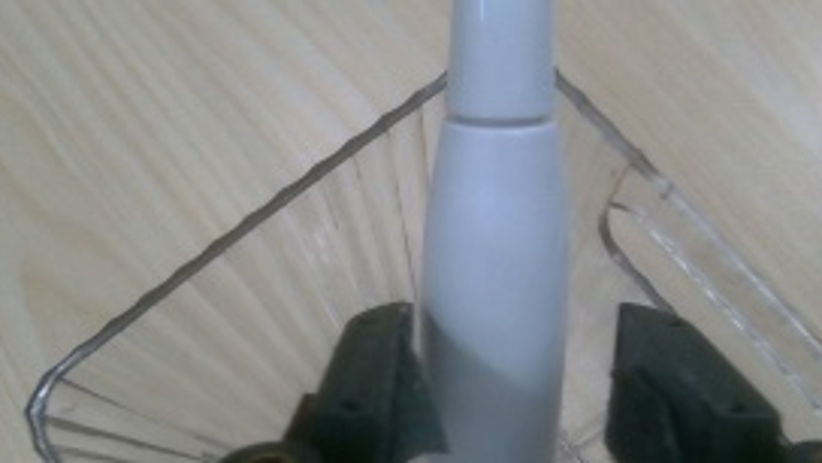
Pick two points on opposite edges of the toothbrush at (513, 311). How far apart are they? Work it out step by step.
Physical size: about 1.8 cm
Edges: (424, 311), (563, 311)
Size in the image = 563 - 424 = 139 px
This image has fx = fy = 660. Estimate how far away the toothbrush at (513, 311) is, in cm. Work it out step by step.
Distance = focal length * physical size / size in the image = 660 * 1.8 / 139 = 8.5 cm
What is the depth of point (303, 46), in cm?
23.7
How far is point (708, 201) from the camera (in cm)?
22.1
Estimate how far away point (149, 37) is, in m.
0.237
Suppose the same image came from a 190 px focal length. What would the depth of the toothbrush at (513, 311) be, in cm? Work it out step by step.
Distance = focal length * physical size / size in the image = 190 * 1.8 / 139 = 2.5 cm
